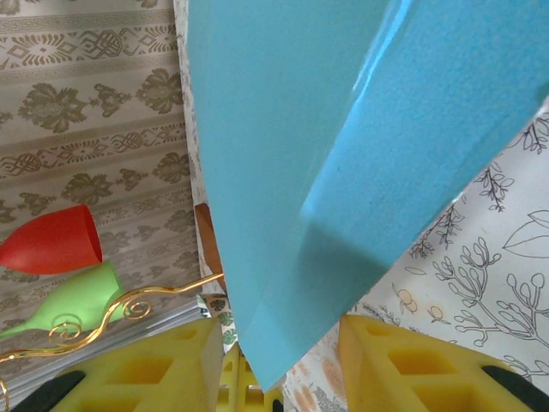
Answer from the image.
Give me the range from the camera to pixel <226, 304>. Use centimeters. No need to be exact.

Approximately 51 centimeters.

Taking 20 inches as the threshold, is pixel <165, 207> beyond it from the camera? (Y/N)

Y.

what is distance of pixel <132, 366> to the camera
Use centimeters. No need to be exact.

Approximately 7 centimeters.

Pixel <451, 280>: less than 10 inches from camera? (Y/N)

Y.

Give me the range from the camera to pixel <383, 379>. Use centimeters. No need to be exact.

Approximately 6 centimeters.

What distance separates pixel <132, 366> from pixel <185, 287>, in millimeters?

Approximately 411 millimeters.

